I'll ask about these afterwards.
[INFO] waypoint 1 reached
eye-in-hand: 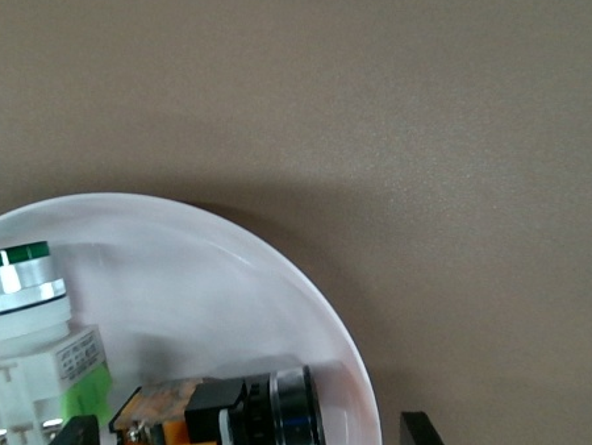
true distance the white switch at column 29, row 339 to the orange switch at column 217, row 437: 7 centimetres
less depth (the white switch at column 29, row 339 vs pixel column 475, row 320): The white switch at column 29, row 339
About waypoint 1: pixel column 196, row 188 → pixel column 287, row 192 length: 3 centimetres
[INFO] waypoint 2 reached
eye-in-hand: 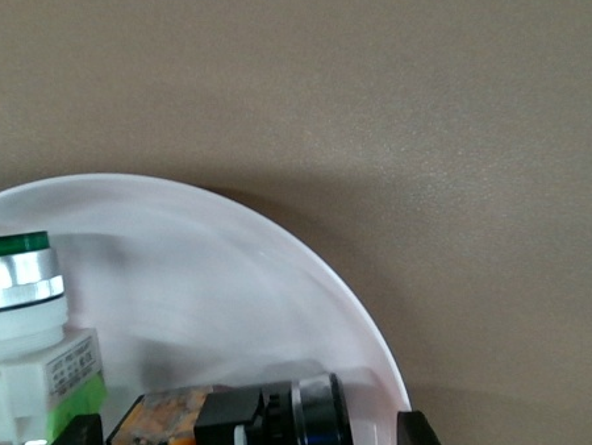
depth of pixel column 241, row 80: 16 centimetres
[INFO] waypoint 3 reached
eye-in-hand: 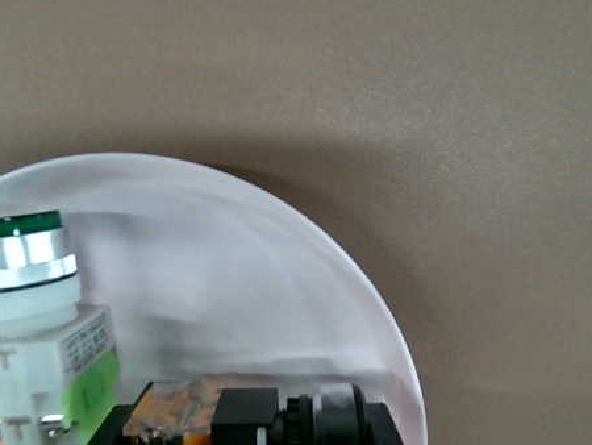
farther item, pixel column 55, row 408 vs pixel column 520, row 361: Pixel column 520, row 361
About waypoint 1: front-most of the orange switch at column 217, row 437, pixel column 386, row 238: The orange switch at column 217, row 437
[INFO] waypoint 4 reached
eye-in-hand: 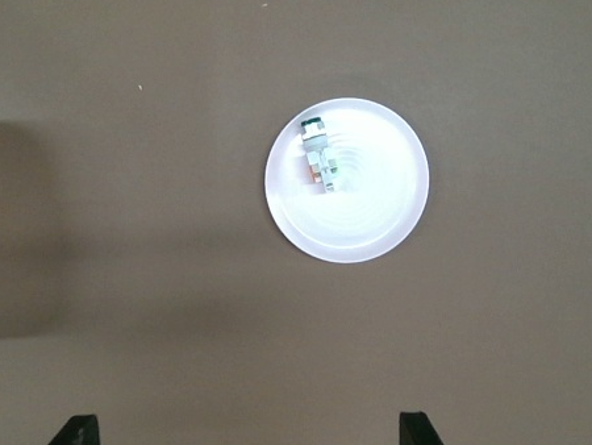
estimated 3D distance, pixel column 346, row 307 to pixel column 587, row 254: 29 centimetres
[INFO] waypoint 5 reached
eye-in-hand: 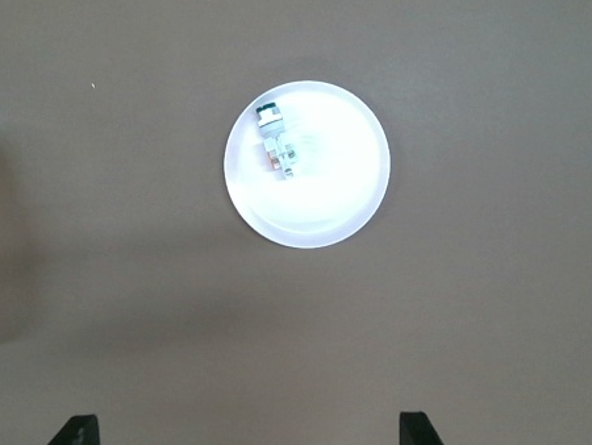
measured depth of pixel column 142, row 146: 58 centimetres
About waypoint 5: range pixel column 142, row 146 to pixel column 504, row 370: 51 centimetres
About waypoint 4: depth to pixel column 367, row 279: 61 centimetres
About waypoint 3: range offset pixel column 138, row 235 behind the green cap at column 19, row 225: 2 centimetres
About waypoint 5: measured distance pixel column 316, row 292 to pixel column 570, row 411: 35 centimetres
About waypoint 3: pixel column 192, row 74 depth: 16 centimetres
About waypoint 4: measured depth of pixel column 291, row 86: 58 centimetres
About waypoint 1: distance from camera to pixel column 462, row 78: 19 centimetres
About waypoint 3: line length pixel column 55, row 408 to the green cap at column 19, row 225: 5 centimetres
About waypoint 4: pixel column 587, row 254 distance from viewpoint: 61 centimetres
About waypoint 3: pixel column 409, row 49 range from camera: 16 centimetres
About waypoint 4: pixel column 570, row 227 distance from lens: 60 centimetres
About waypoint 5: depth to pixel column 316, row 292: 61 centimetres
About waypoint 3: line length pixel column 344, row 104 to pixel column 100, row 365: 11 centimetres
